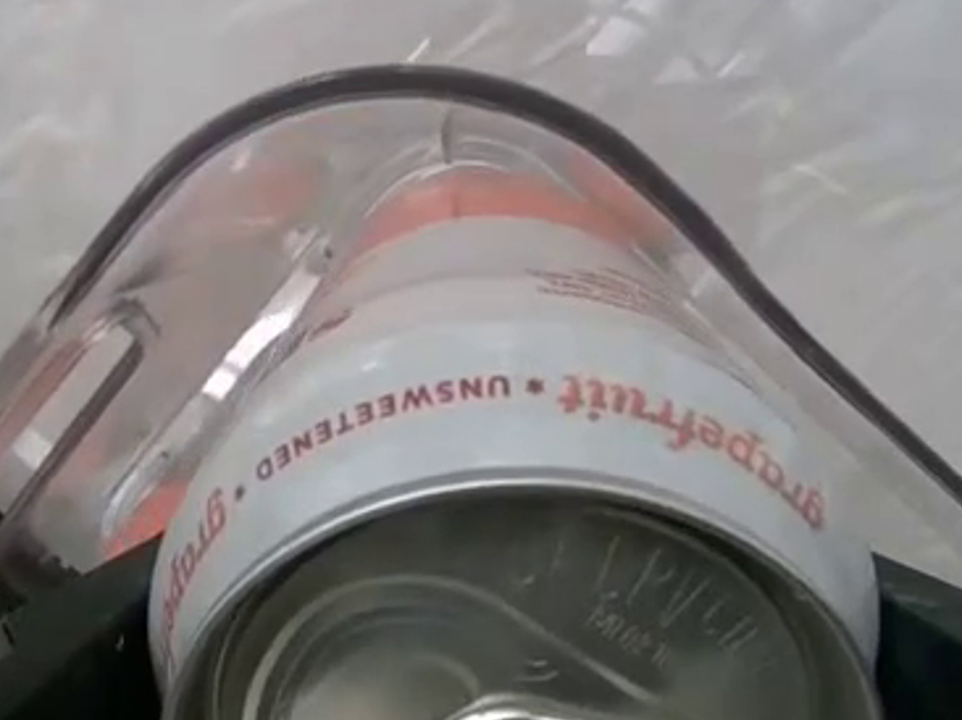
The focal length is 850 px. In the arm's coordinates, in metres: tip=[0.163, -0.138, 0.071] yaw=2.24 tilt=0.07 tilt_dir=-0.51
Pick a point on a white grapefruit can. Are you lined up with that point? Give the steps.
White grapefruit can: at (519, 626)
Where the gripper would land: (502, 556)
Gap right in the image ≈ 0.000 m
Gap up in the image ≈ 0.016 m, ignoring height (the point only appears below the landing spot because of the viewpoint)
Image right, in the arm's axes = (cos(yaw), sin(yaw)) = (cos(2.24), sin(2.24)) = (-0.620, 0.784)
Image up, in the arm's axes = (-sin(yaw), cos(yaw)) = (-0.784, -0.620)
Move = gap right × image right + gap up × image up = 0.000 × (-0.620, 0.784) + 0.016 × (-0.784, -0.620) = (-0.013, -0.010) m
Target = tip + move = (0.163, -0.138) + (-0.013, -0.010) = (0.150, -0.148) m
Length of the move = √((-0.013)² + (-0.010)²) = 0.016 m
Lined up (within 0.02 m)? 0.016 < 0.02, so yes
